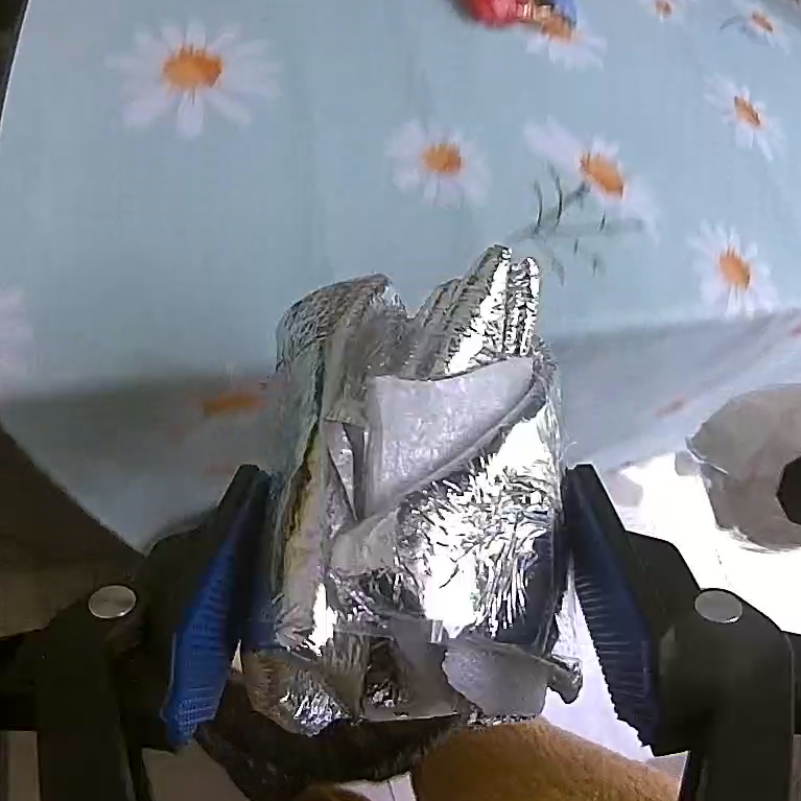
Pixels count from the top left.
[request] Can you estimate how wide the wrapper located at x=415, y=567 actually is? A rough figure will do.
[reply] 4 centimeters
